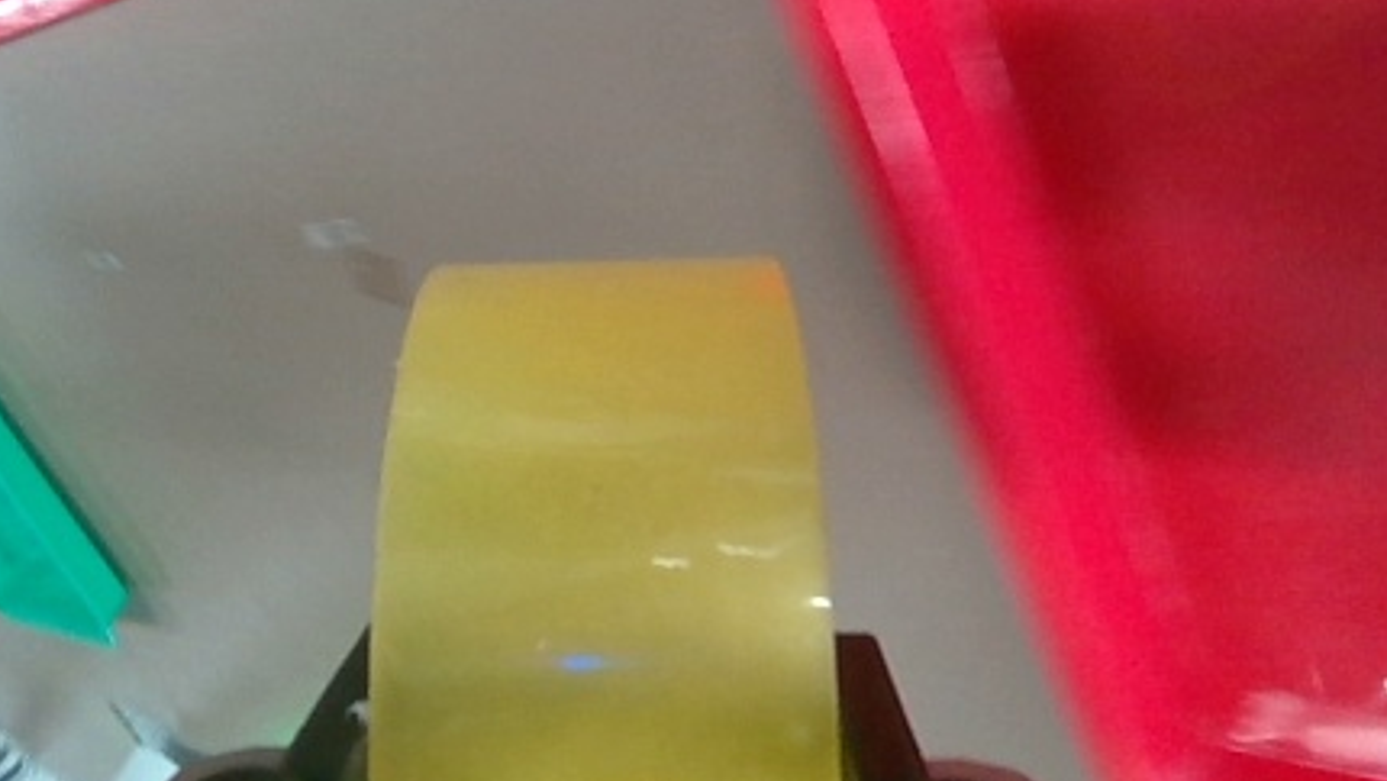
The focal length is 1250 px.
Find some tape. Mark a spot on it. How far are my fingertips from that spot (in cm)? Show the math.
Where the fingertips would meet: pixel (632, 695), depth ≈ 16.4 cm
Tape: pixel (601, 640), depth ≈ 12.9 cm
Ahead = object depth − fingertip depth = 12.9 − 16.4 = -3.5 cm
Right of the fingertips ≈ -0.1 cm
Down from the fingertips ≈ -1.8 cm
Distance = √(ahead² + right² + down²) = √((-3.5)² + (-0.1)² + (-1.8)²) = 3.9 cm
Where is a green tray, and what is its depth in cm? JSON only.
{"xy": [56, 582], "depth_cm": 96.5}
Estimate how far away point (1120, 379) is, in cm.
31.5
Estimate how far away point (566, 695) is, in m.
0.127
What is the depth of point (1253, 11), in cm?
24.8
